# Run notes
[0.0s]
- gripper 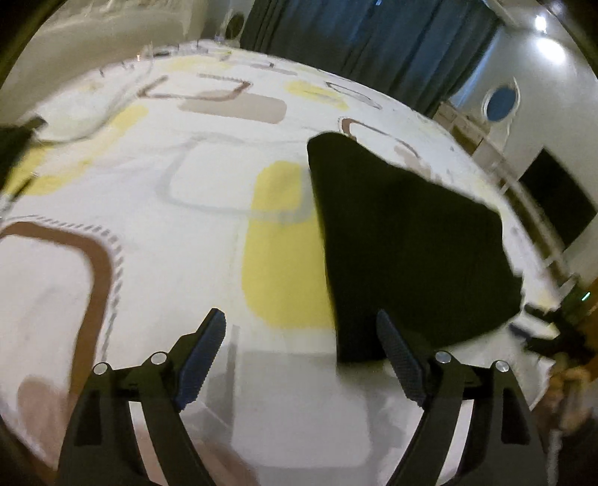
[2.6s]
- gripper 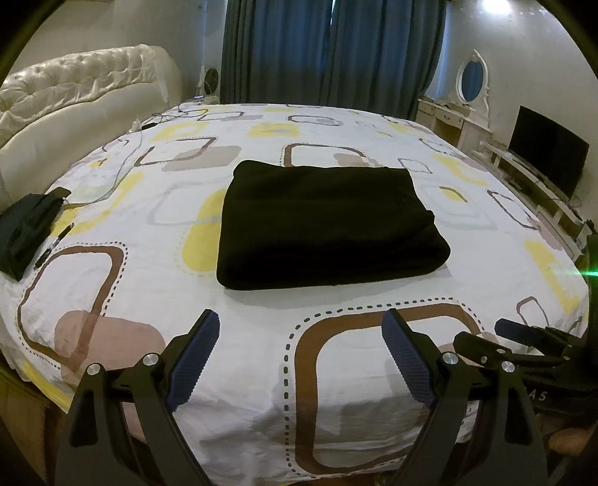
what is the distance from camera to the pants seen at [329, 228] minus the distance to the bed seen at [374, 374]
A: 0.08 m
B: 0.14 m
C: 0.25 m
A
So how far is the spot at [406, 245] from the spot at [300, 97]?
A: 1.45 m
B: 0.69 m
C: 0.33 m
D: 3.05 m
D
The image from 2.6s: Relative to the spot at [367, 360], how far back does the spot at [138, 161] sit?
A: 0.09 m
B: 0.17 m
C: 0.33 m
C
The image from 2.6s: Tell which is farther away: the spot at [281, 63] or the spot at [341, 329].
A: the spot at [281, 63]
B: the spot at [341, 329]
A
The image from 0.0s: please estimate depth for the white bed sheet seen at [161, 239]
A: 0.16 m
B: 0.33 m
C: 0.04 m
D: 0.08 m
A
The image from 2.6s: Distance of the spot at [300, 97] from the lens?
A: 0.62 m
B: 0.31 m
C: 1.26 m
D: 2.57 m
D
